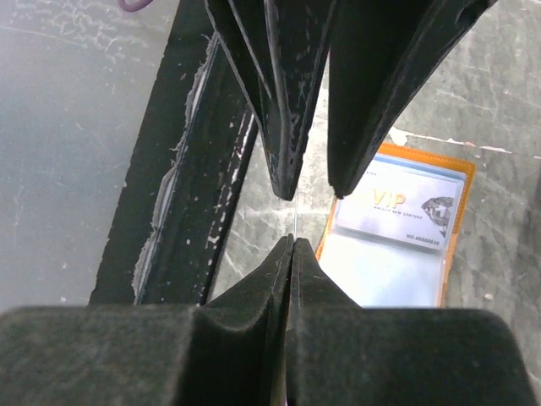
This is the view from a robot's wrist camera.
how much farther is the surface at (x=158, y=55) compared to the surface at (x=451, y=190)
Answer in inches.

The surface at (x=158, y=55) sits 5 inches further back.

In terms of depth, which comes first from the camera: the surface at (x=164, y=78) or the surface at (x=520, y=147)?

I'd say the surface at (x=520, y=147).

Give me the range from the camera to the surface at (x=155, y=217). Answer in inches.

Estimated at 14 inches.

Say the depth of the surface at (x=171, y=218). Answer in inches.

14 inches.

Give the depth of the surface at (x=319, y=203) relative to the camera. Answer in inches.

About 13 inches.

Distance from the surface at (x=451, y=190) to the surface at (x=155, y=217) in inches?

Approximately 11 inches.

